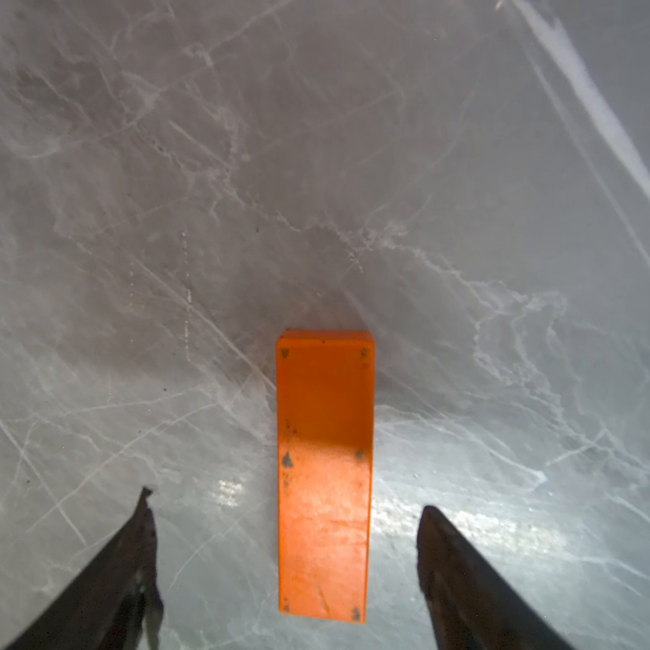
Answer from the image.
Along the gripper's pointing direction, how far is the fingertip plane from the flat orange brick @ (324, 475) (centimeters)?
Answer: 1.6 cm
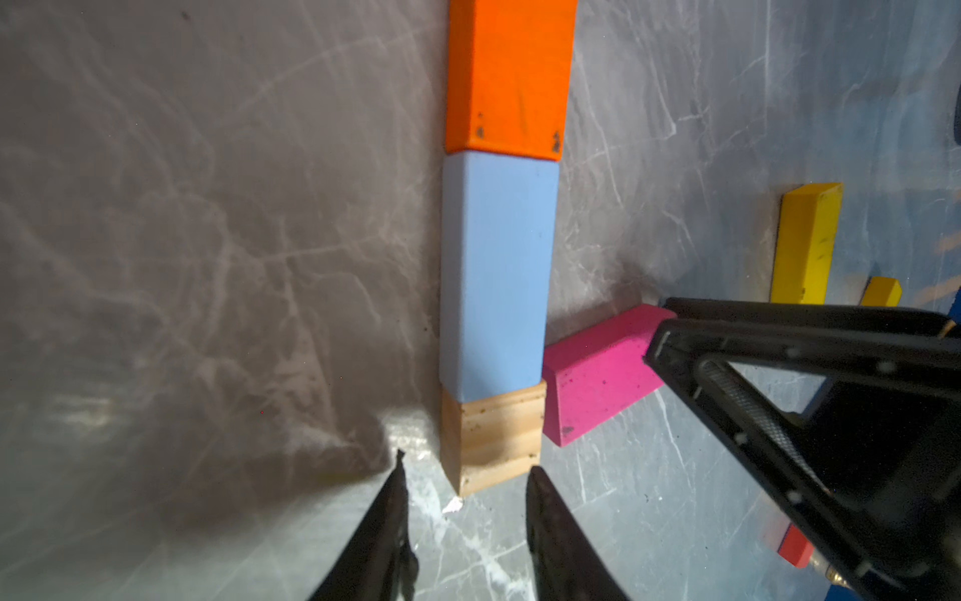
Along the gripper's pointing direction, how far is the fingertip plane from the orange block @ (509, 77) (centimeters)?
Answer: 2.9 cm
